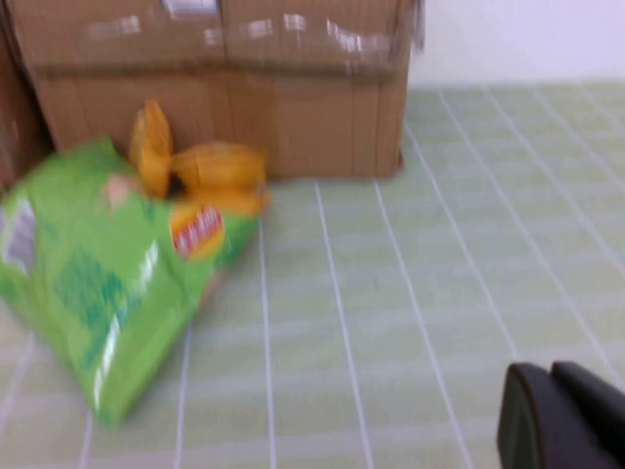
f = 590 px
The picture puts the surface at <521, 237> at a depth of seventeen inches.
The picture puts the surface at <560, 306> at a depth of fifteen inches.
The picture puts the surface at <113, 326> at a depth of twelve inches.
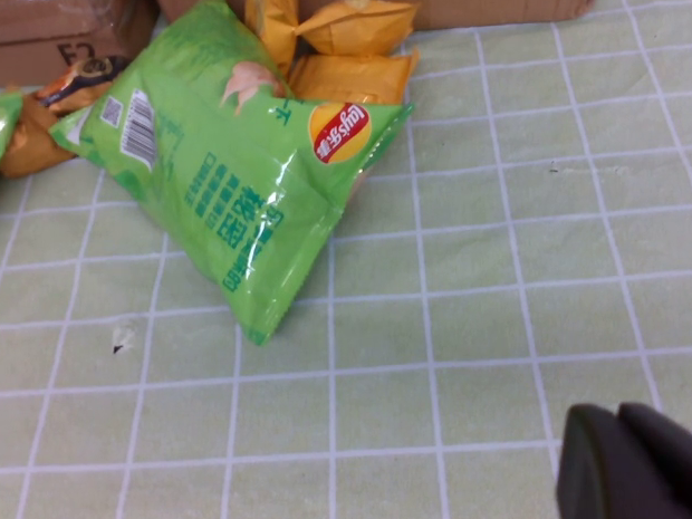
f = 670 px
The picture puts the surface at <436, 497> at a depth of twelve inches.
The picture puts the surface at <441, 502> at a depth of eleven inches.
The picture puts the surface at <138, 317> at a depth of fourteen inches.
